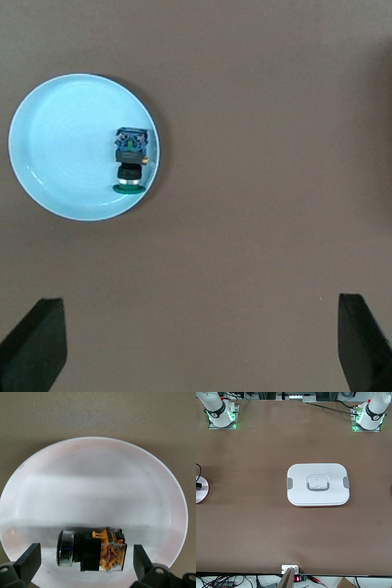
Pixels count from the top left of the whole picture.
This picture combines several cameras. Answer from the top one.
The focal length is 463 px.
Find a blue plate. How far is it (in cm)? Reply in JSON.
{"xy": [63, 148], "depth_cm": 58.0}
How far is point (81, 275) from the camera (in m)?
0.612
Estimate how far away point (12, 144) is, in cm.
56.4
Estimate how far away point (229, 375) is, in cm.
63.7
